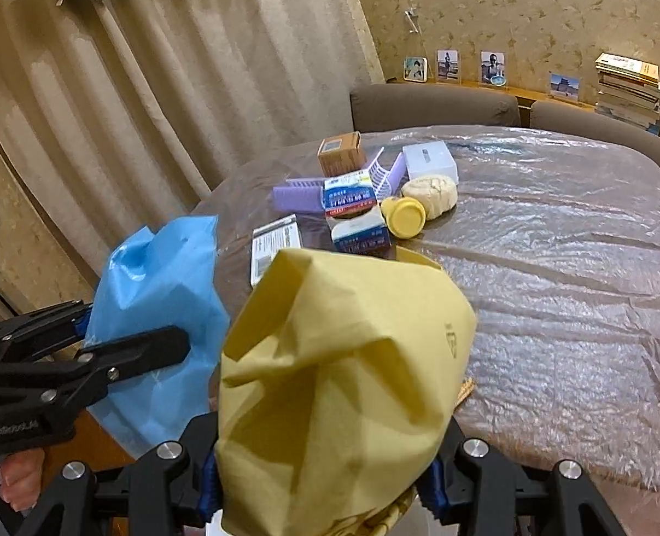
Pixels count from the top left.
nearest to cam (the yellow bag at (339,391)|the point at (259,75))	yellow bag at (339,391)
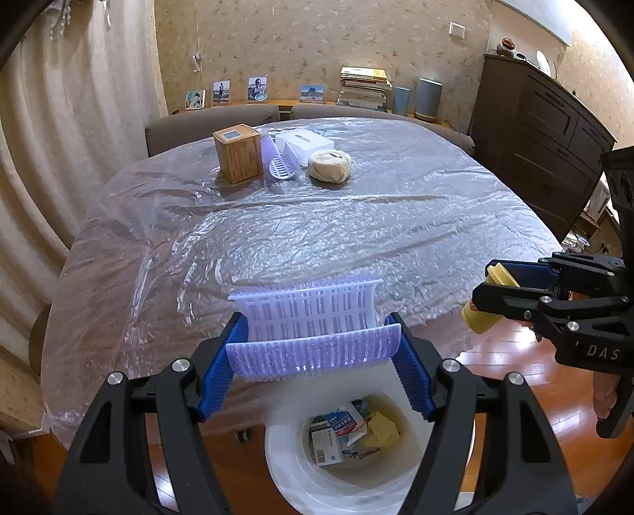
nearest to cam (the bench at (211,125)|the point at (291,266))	point at (291,266)
